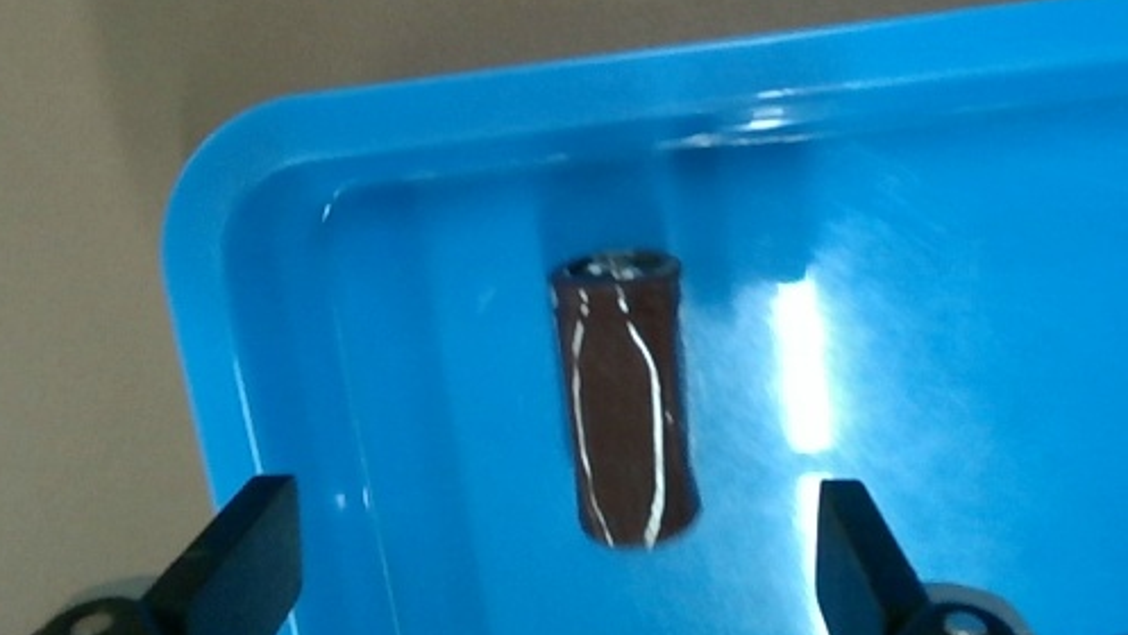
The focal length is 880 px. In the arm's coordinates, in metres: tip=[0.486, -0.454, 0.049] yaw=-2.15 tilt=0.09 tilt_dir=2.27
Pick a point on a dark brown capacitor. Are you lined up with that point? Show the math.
Dark brown capacitor: pixel (618, 300)
Where the gripper would land: (570, 453)
Gap right in the image ≈ 0.012 m
Gap up in the image ≈ 0.035 m
Image right, in the arm's axes = (cos(yaw), sin(yaw)) = (cos(-2.15), sin(-2.15)) = (-0.547, -0.837)
Image up, in the arm's axes = (-sin(yaw), cos(yaw)) = (0.837, -0.547)
Move = gap right × image right + gap up × image up = 0.012 × (-0.547, -0.837) + 0.035 × (0.837, -0.547) = (0.023, -0.029) m
New position = tip + move = (0.486, -0.454) + (0.023, -0.029) = (0.509, -0.483) m
Distance to move = √(0.023² + (-0.029)²) = 0.037 m
Lined up (within 0.02 m)? 0.037 ≥ 0.02, so no
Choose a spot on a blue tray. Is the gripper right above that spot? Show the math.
Blue tray: pixel (1006, 252)
Where the gripper would land: (570, 453)
Gap right in the image ≈ 0.103 m
Gap up in the image ≈ 0.038 m
Image right, in the arm's axes = (cos(yaw), sin(yaw)) = (cos(-2.15), sin(-2.15)) = (-0.547, -0.837)
Image up, in the arm's axes = (-sin(yaw), cos(yaw)) = (0.837, -0.547)
Move = gap right × image right + gap up × image up = 0.103 × (-0.547, -0.837) + 0.038 × (0.837, -0.547) = (-0.025, -0.107) m
New position = tip + move = (0.486, -0.454) + (-0.025, -0.107) = (0.461, -0.561) m
Distance to move = √((-0.025)² + (-0.107)²) = 0.110 m
Lined up (within 0.02 m)? 0.110 ≥ 0.02, so no
